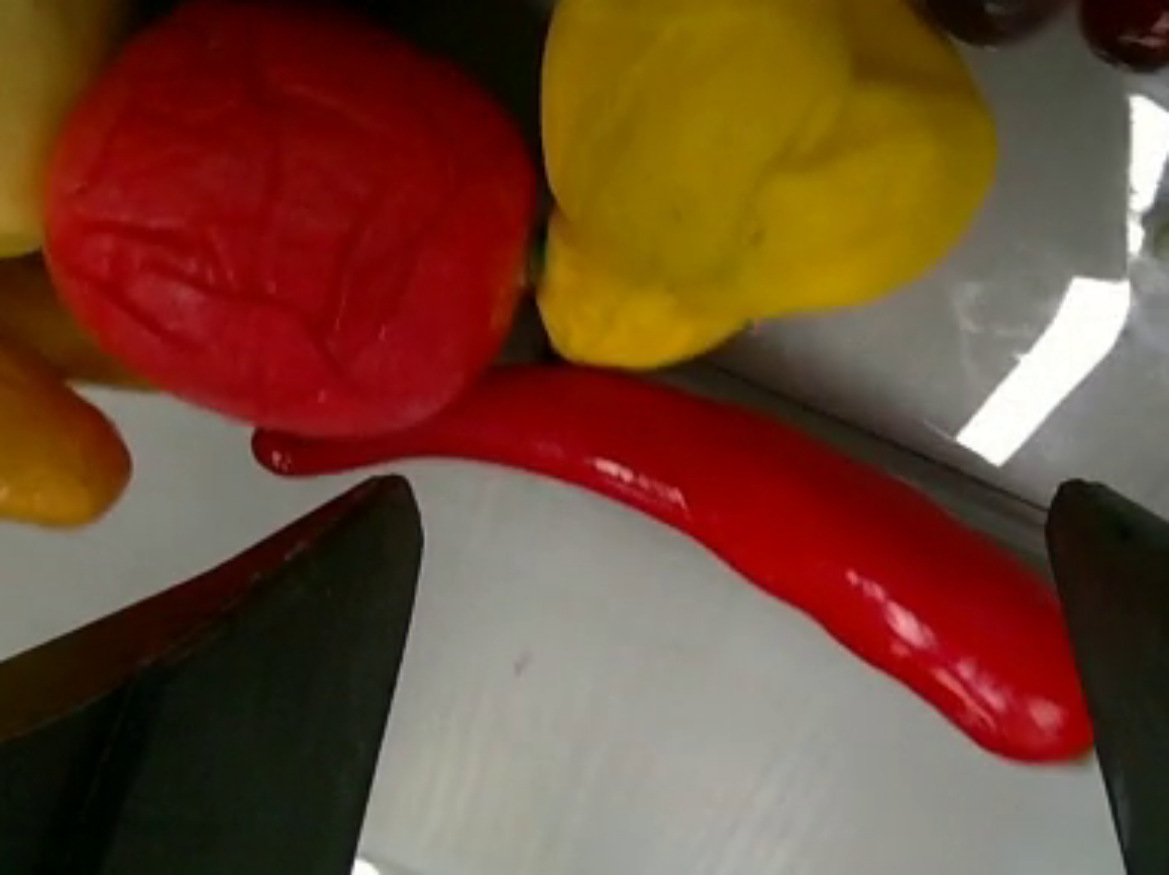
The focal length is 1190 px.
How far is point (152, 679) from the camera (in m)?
0.085
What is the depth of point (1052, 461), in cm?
21.9
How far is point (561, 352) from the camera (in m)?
0.202
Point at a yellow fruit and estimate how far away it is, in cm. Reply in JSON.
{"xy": [770, 143], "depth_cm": 14.0}
